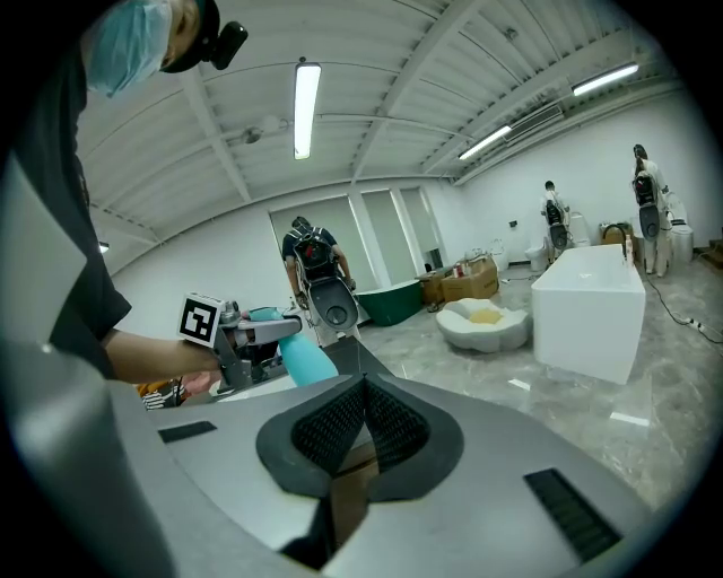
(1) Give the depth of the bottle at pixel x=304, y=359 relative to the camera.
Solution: 26.7 centimetres
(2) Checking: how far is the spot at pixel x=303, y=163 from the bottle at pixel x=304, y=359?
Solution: 301.2 centimetres
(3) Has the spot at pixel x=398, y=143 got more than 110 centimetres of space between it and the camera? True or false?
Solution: true
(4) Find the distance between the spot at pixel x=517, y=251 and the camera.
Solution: 327.5 centimetres
